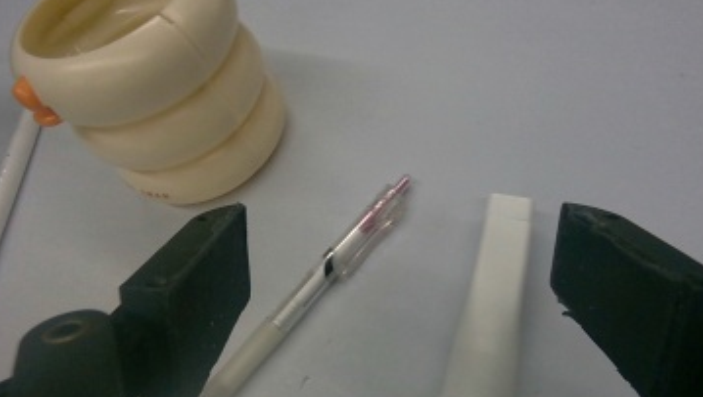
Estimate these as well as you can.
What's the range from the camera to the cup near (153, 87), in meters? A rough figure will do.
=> ~0.17 meters
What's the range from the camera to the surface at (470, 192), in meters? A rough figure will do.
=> ~0.21 meters
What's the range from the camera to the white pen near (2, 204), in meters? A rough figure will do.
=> ~0.27 meters
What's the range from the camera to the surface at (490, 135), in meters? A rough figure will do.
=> ~0.22 meters
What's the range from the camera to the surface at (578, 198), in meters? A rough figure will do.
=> ~0.19 meters
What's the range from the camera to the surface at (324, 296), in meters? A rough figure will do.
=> ~0.20 meters
